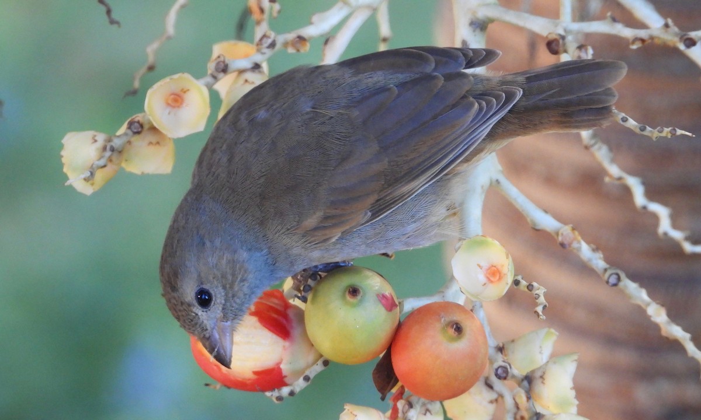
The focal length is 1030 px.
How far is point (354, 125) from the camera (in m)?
0.273
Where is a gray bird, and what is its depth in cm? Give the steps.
Position in the image: (353, 169)
Endpoints: (160, 263), (616, 60)
Span in the image = sqrt((616 - 160)^2 + (263 - 60)^2) = 499 px
Actual span: about 13.4 cm
Depth = focal length * actual span / span in the image = 1030 * 13.4 / 499 = 27.7 cm
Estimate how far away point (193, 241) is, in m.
0.268
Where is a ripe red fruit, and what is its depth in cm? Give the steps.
Position in the image: (264, 347)
Endpoints: (212, 378), (304, 323)
Span in the image = sqrt((304 - 212)^2 + (378 - 323)^2) = 107 px
Actual span: about 2.5 cm
Depth = focal length * actual span / span in the image = 1030 * 2.5 / 107 = 24.1 cm
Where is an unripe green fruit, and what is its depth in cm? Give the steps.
Position in the image: (351, 315)
Endpoints: (336, 361), (367, 269)
Span in the image = sqrt((367 - 336)^2 + (361 - 269)^2) = 97 px
Actual span: about 2.2 cm
Depth = focal length * actual span / span in the image = 1030 * 2.2 / 97 = 23.4 cm
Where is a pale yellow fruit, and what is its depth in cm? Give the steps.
Position in the image: (482, 268)
Endpoints: (466, 239), (498, 297)
Span in the image = sqrt((498 - 466)^2 + (297 - 239)^2) = 66 px
Actual span: about 1.4 cm
Depth = focal length * actual span / span in the image = 1030 * 1.4 / 66 = 21.8 cm
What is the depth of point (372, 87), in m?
0.277
